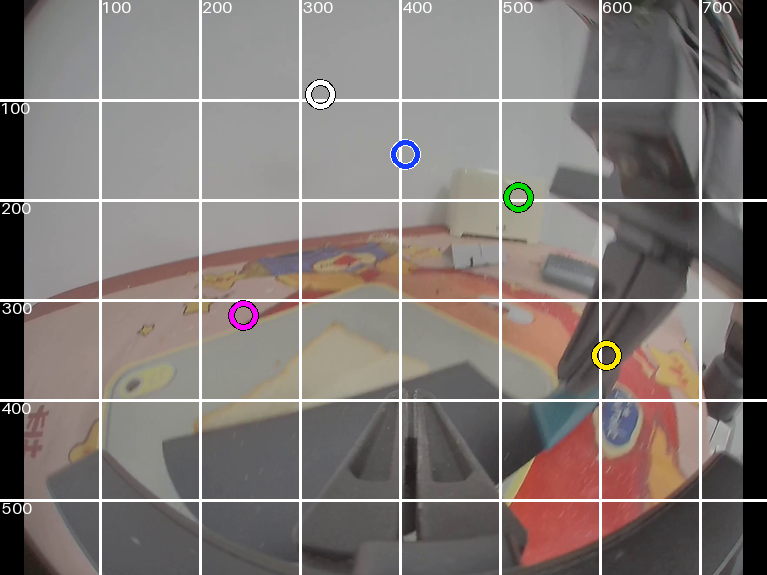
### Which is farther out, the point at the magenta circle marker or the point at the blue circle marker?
Looks like the point at the blue circle marker.

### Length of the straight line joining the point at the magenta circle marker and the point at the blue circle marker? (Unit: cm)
It comes to 49.3 cm.

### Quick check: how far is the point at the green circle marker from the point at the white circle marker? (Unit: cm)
roughly 47.2 cm

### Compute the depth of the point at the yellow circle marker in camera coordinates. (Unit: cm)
I'd say 7.0 cm.

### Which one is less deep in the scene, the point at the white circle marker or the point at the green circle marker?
The point at the white circle marker.

